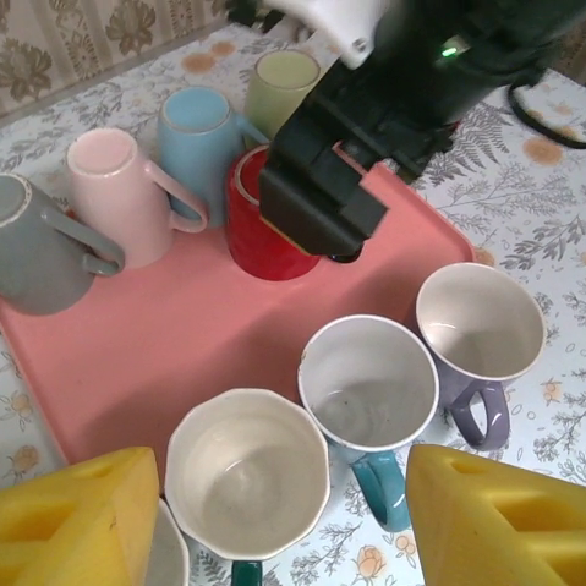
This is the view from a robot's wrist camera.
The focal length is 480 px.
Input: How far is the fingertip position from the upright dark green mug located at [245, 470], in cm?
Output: The upright dark green mug located at [245, 470] is 26.8 cm away.
